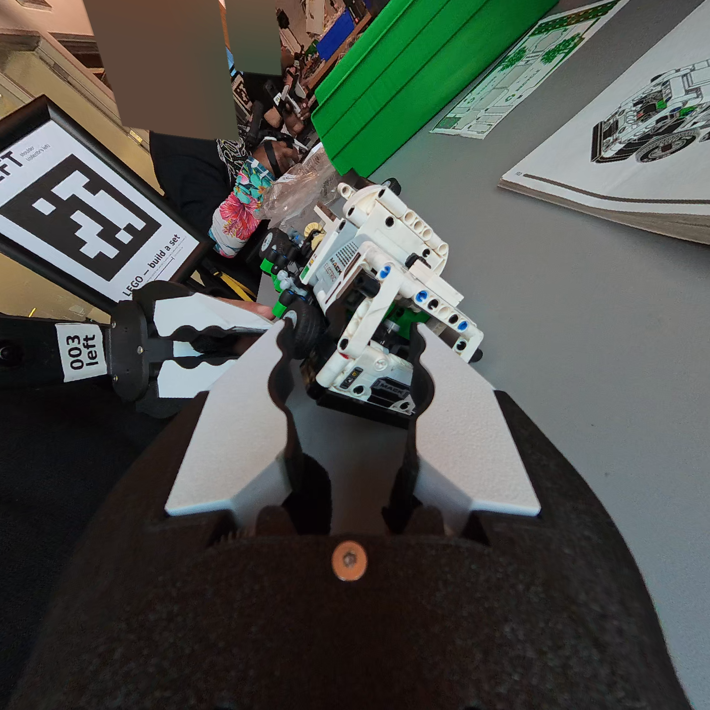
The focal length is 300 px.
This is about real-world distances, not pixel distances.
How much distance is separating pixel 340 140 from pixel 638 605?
1.516 ft

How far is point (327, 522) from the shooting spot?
0.570 ft

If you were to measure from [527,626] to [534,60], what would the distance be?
1.413 ft

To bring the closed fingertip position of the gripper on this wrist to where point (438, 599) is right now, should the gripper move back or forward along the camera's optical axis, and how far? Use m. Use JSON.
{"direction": "back", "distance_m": 0.107}

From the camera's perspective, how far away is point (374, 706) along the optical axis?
0.119 feet

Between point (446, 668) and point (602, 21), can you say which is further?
point (602, 21)

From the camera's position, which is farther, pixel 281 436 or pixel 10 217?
pixel 10 217

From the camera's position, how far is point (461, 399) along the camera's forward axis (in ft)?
0.290

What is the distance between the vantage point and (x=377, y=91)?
349 millimetres

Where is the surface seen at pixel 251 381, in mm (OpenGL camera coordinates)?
(-33, -9, -95)

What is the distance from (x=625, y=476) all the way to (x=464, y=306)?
0.115 meters

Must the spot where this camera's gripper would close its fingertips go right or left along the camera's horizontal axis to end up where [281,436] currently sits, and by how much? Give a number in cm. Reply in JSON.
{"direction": "left", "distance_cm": 1.8}

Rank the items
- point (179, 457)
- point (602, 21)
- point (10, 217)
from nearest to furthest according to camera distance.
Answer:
point (179, 457)
point (602, 21)
point (10, 217)

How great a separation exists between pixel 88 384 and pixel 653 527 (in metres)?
0.414

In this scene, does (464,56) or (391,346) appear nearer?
(391,346)

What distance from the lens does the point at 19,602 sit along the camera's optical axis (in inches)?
7.17

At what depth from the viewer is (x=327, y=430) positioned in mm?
212

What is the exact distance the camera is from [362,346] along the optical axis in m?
0.121

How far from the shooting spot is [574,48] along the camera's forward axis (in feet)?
0.827

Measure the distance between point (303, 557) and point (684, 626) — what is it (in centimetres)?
11.0

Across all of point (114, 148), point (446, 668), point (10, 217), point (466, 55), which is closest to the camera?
point (446, 668)

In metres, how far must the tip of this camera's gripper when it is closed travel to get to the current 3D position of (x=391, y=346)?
0.024

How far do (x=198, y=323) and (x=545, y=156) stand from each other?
0.251 m

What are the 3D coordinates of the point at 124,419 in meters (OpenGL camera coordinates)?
(-0.225, -0.063, -0.290)

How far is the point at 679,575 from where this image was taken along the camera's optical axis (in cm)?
8.6

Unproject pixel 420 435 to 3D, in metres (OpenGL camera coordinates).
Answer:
(0.017, -0.021, -0.077)

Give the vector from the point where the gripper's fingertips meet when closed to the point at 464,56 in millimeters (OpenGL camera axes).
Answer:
(125, 322, -184)
